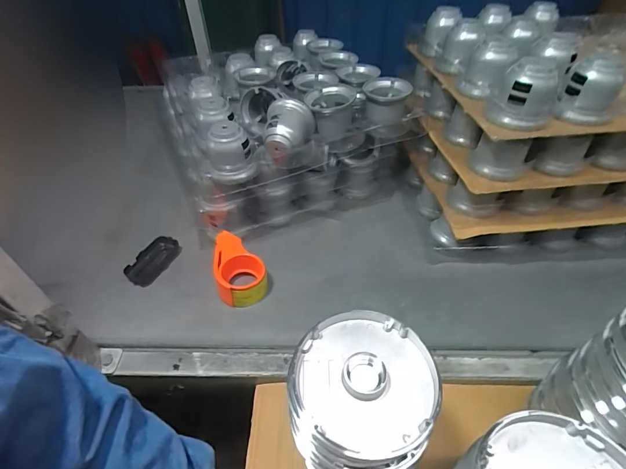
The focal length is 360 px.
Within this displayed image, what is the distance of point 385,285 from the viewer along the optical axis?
66.5 cm

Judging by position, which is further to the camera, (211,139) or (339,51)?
(339,51)

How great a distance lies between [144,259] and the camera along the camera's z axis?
705 millimetres

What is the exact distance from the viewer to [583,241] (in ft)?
2.354

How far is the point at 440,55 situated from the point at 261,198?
46.7 cm

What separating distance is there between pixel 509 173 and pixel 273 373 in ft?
1.633

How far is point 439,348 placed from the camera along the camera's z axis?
57.6 centimetres

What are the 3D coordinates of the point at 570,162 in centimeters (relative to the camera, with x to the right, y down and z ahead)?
(42.6, -11.9, 59.4)

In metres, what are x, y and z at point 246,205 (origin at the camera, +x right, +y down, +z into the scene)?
(-0.132, -0.058, 0.708)

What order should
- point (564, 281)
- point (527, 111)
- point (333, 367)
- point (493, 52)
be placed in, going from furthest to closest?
point (564, 281)
point (493, 52)
point (527, 111)
point (333, 367)

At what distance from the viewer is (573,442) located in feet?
1.017

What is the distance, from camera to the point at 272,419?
52.4cm

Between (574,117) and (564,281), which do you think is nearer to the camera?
(574,117)

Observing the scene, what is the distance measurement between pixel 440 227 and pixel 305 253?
0.281 m

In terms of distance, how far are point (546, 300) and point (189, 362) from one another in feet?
2.023

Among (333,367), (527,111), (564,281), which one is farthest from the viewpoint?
(564,281)

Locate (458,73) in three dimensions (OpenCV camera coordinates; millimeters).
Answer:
(274, -305, 678)

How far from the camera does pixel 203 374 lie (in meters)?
0.548

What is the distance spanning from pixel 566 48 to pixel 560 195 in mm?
241

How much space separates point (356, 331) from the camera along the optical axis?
0.391m

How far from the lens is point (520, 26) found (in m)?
0.706

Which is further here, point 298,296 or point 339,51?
point 339,51

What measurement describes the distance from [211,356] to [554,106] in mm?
646
